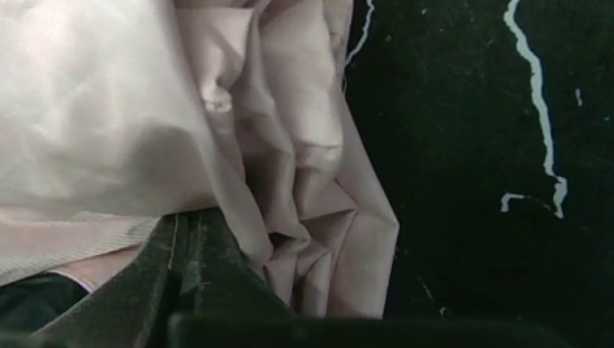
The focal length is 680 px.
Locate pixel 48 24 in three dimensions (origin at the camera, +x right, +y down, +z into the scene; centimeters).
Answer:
(-3.8, -2.2, 9.4)

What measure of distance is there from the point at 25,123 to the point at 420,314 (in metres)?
0.082

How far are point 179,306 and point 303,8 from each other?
0.055m

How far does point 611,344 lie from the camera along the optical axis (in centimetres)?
11.9

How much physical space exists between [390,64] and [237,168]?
3.6 centimetres

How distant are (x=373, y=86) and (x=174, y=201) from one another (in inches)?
1.70

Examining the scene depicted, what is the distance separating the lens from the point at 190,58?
0.325 ft

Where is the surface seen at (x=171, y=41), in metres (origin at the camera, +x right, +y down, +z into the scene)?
(-0.020, -0.019, 0.094)

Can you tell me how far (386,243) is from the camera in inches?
5.14

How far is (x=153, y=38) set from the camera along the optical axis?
0.307 feet

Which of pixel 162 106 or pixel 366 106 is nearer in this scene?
pixel 162 106

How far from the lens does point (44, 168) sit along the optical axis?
0.103 meters

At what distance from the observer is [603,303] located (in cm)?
11.8

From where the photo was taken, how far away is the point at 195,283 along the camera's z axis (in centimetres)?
9.7

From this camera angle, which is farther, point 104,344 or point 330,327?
point 104,344

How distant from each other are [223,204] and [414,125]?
0.130 ft

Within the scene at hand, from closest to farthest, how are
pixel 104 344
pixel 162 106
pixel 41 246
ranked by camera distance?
pixel 104 344, pixel 162 106, pixel 41 246

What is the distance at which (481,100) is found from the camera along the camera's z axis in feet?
0.389

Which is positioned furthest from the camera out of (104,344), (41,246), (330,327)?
(41,246)

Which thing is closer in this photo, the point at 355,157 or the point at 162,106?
the point at 162,106

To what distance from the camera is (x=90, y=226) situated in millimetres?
119

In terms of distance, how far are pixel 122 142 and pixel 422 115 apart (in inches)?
2.15

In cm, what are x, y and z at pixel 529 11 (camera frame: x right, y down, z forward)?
(3.5, -2.6, 11.1)
